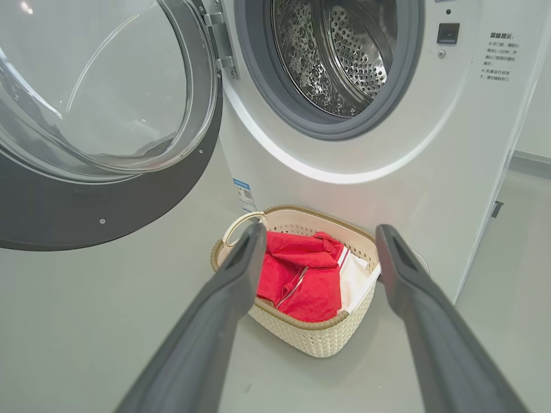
Question: Taking 780 millimeters as the threshold, is the basket near [310, 335] beyond it from the camera?
Answer: no

Question: Find the distance between the clothes near [298, 275] and the camera. [millimetres]
Answer: 550 millimeters

Question: Distance between the basket near [310, 335] and the clothes near [298, 275] please
[millimetres]
Answer: 145 millimeters

